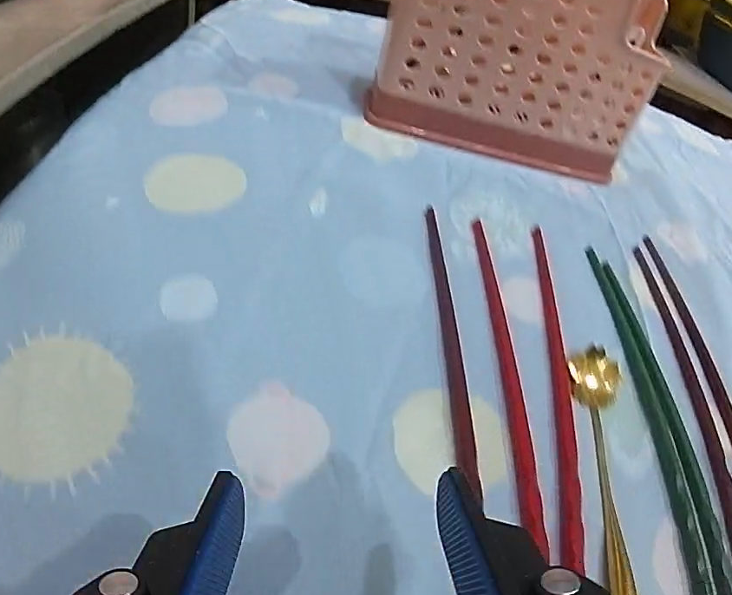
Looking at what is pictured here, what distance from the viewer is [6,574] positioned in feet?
0.398

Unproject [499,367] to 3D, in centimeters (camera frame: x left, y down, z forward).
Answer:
(-5.6, 2.9, 21.7)

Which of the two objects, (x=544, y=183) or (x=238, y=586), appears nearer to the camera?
(x=238, y=586)

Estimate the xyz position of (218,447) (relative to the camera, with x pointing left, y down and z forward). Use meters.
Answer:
(0.049, 0.050, 0.169)

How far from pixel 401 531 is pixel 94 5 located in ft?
1.460

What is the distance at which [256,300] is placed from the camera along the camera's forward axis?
0.217 meters

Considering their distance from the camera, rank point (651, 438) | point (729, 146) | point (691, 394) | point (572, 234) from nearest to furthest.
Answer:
point (651, 438) → point (691, 394) → point (572, 234) → point (729, 146)

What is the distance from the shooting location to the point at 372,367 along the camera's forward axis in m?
0.205

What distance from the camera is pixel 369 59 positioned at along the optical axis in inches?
16.45

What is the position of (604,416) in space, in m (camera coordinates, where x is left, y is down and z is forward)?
(-0.104, 0.050, 0.211)

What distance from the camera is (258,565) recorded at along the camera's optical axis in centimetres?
14.5

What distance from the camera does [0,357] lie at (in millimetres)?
173

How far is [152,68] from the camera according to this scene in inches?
14.08

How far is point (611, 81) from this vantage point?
30.3cm

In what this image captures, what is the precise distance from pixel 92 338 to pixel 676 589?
250 millimetres

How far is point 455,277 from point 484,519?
0.539 ft

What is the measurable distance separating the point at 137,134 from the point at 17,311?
5.57 inches

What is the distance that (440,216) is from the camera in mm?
280

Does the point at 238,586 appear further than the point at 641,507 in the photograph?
No

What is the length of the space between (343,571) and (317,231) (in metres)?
0.156

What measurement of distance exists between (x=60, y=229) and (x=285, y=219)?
0.111 meters

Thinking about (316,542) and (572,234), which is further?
(572,234)

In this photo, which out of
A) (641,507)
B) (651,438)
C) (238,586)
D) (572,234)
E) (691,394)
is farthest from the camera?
(572,234)
